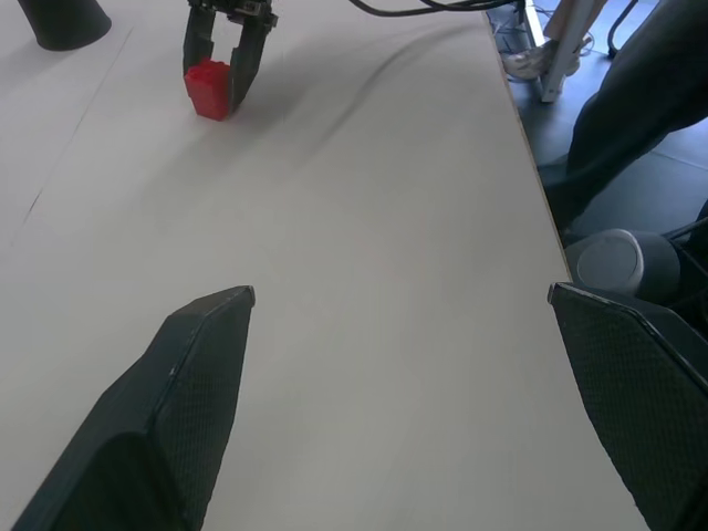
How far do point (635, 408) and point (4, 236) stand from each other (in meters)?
0.41

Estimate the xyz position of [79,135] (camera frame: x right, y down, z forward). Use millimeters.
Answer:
(-249, -120, 390)

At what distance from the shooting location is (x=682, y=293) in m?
0.45

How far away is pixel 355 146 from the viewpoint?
1.111 ft

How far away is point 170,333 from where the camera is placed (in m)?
0.07

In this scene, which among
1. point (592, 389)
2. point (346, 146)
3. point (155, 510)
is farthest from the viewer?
point (346, 146)

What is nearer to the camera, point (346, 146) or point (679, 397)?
point (679, 397)

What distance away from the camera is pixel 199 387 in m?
0.07

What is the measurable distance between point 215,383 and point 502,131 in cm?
33.5

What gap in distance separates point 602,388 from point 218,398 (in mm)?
70

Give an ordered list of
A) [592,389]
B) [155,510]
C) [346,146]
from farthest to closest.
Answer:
1. [346,146]
2. [592,389]
3. [155,510]

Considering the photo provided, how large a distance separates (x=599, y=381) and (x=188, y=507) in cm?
7.4

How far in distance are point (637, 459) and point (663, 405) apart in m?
0.01

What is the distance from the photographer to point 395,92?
14.84 inches

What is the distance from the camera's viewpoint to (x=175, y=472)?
0.200ft

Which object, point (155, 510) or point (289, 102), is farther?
point (289, 102)

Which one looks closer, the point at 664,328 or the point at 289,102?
the point at 664,328

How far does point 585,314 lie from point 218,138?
1.115 feet

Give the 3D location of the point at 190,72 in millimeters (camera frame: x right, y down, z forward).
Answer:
(-137, -164, 364)

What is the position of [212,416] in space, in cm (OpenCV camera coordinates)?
(-2.4, 2.5, 7.3)

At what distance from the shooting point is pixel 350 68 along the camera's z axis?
40.0 cm

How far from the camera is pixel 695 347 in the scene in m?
0.07

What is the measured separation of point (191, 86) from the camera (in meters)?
0.37
